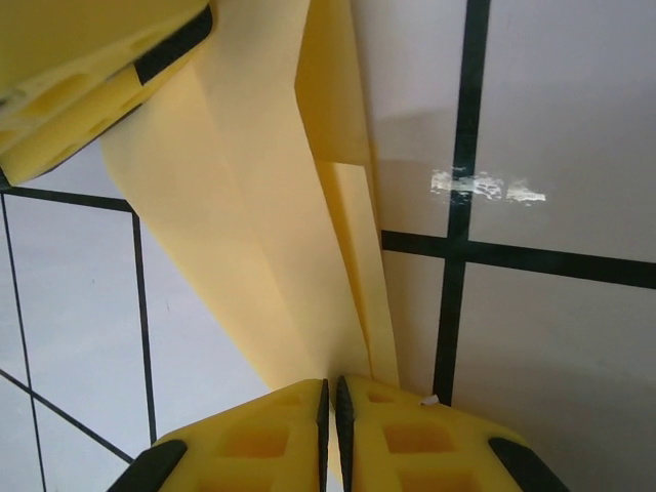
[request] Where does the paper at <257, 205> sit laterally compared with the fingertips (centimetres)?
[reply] left 1.9 centimetres
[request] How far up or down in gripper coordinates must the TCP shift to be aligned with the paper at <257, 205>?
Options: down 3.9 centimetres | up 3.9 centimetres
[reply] up 3.9 centimetres
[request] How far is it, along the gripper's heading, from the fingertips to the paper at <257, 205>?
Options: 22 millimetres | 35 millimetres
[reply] 22 millimetres
